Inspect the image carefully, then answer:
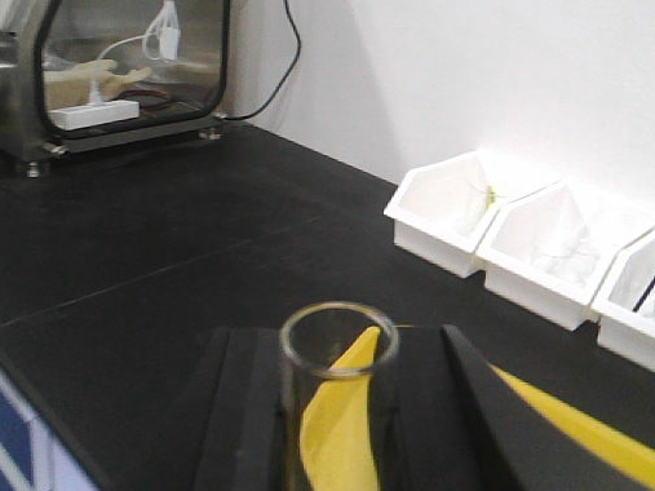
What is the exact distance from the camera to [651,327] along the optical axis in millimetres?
732

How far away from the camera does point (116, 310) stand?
2.475 feet

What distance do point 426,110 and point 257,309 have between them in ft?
1.76

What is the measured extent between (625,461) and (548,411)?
0.244 ft

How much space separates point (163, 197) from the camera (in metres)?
1.06

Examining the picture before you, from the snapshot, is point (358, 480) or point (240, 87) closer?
point (358, 480)

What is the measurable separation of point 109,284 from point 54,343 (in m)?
0.12

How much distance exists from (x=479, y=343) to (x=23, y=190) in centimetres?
73.8

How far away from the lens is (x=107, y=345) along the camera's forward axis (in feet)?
2.28

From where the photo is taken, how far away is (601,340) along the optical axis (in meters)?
0.79

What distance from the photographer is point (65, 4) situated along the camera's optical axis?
1060mm

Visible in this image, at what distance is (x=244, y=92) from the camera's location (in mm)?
1440

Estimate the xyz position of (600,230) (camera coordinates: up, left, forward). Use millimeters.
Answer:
(23, -410, 963)

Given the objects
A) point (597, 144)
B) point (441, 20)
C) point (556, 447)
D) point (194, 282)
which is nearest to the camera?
point (556, 447)

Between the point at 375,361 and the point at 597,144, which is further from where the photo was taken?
the point at 597,144

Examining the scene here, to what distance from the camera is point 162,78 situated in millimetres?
1216

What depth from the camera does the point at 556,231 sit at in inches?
38.54

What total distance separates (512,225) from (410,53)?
1.348 feet

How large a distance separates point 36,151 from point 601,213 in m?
0.90

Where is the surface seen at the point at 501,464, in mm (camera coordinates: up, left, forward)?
(-26, -21, 80)

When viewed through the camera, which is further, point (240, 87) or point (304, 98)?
point (240, 87)

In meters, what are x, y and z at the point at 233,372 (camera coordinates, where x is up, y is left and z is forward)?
(-0.021, 0.015, 0.106)

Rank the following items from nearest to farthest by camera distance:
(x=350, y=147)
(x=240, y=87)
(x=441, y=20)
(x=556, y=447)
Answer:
(x=556, y=447) < (x=441, y=20) < (x=350, y=147) < (x=240, y=87)
